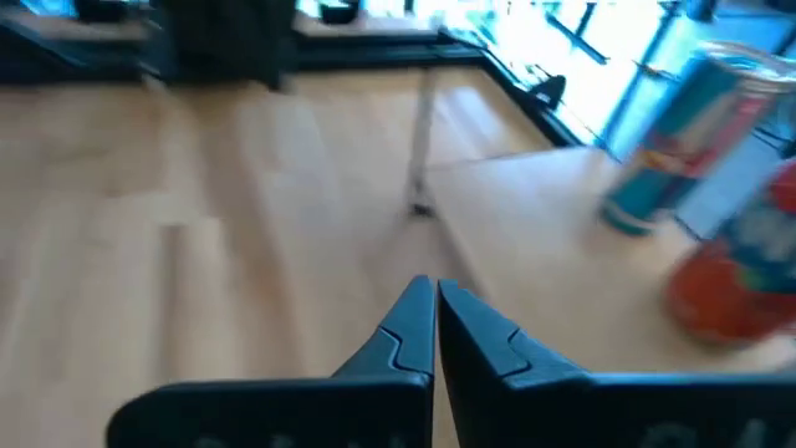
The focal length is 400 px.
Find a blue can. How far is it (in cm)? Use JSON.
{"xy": [736, 79], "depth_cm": 22.7}
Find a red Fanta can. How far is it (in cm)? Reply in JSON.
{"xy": [730, 290], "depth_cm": 22.9}
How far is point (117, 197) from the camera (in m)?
0.33
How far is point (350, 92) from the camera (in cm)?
48.7
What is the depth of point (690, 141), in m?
0.26
